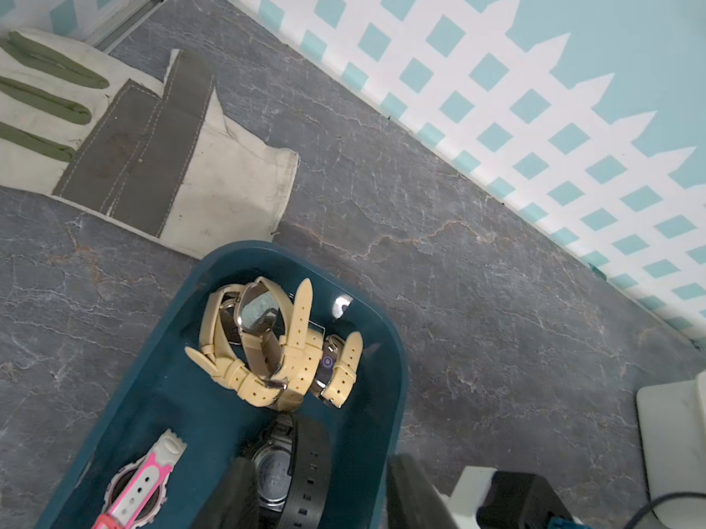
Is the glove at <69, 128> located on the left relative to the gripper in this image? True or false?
True.

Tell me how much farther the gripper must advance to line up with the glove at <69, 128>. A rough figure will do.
0.24 m.

